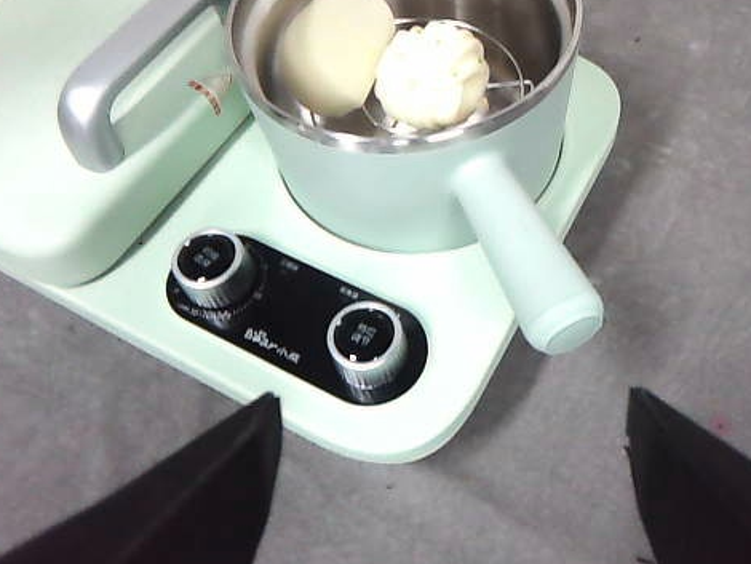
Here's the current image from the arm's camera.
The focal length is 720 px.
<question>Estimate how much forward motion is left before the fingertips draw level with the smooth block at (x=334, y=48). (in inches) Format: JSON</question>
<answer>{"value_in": 9.5}</answer>
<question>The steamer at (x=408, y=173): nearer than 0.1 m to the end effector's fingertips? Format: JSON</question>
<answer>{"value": false}</answer>
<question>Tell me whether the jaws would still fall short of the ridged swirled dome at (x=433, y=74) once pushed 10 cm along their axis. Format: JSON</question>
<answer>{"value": true}</answer>
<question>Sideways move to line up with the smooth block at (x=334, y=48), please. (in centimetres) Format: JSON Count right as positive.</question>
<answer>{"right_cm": -5.4}</answer>
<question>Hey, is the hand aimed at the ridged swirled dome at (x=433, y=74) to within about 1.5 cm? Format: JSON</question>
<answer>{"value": false}</answer>
